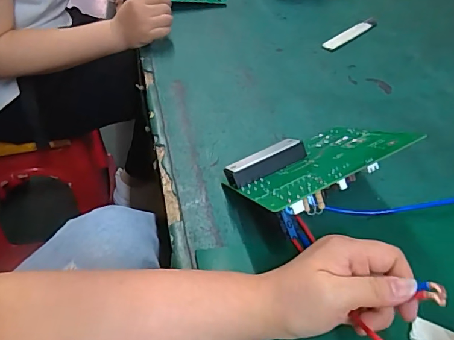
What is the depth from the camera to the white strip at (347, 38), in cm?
69.4
